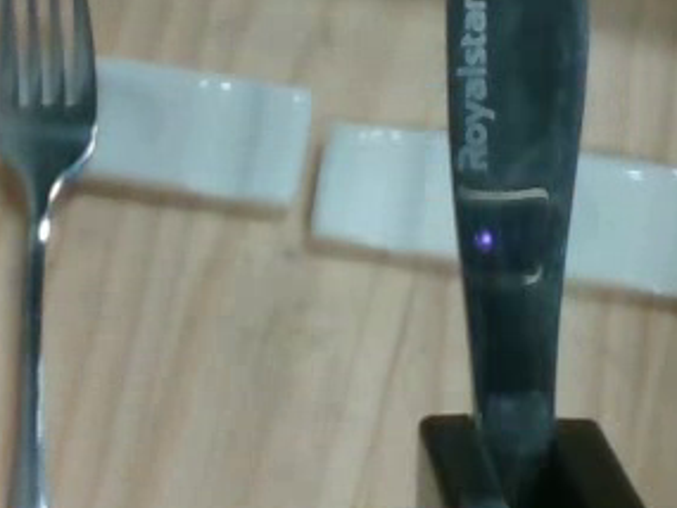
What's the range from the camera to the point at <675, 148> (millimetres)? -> 399
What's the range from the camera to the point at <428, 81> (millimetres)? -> 405
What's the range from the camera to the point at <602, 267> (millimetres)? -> 389
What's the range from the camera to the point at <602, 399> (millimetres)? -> 390
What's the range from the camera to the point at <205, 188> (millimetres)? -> 399
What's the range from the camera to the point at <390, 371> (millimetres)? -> 394
